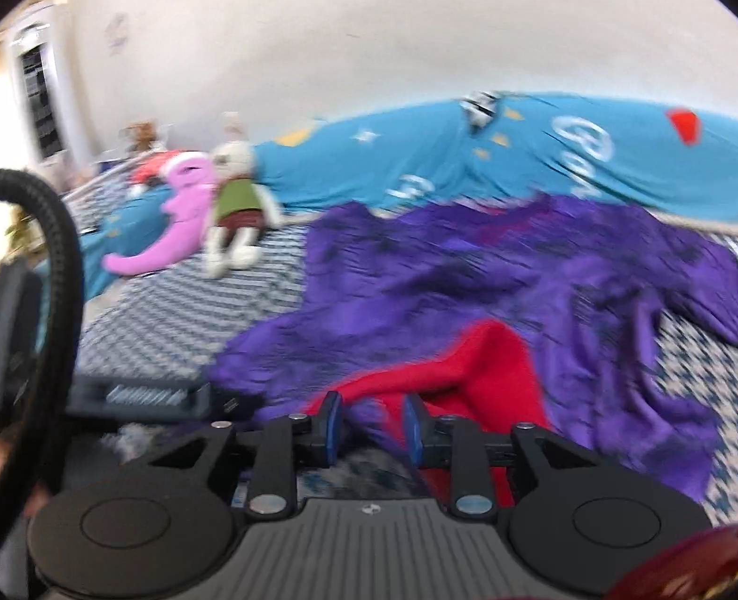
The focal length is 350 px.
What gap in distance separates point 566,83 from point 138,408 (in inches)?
26.27

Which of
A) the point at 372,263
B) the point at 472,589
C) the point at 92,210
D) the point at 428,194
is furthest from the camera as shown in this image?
the point at 92,210

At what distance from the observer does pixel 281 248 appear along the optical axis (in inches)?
21.64

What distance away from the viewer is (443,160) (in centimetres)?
51.4

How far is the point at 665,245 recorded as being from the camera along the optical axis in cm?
26.8

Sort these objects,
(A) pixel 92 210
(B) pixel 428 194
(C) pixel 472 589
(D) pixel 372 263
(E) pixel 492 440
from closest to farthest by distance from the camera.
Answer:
(C) pixel 472 589 → (E) pixel 492 440 → (D) pixel 372 263 → (B) pixel 428 194 → (A) pixel 92 210

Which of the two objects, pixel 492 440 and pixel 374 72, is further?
pixel 374 72

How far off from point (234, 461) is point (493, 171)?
0.51 metres

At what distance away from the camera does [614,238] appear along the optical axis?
30.8 centimetres

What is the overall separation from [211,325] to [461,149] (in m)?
0.44

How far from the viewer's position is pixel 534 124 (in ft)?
1.39

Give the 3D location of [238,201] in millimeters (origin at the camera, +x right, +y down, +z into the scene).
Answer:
(-241, -184, 602)

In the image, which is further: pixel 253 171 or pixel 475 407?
pixel 253 171

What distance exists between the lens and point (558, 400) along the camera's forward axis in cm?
18.6

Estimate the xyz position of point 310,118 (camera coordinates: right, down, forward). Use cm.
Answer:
(-13.3, -41.4, 71.7)

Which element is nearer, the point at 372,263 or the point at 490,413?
the point at 490,413

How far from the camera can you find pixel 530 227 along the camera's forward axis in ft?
1.24

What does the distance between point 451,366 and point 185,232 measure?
0.64 metres

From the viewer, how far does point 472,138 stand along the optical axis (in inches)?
18.76

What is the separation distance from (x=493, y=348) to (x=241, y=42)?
2.965 ft

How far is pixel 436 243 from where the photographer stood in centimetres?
36.5

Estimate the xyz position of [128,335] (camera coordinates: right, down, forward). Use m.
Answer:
(-0.359, 0.048, 0.433)

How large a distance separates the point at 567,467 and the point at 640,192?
1.602ft
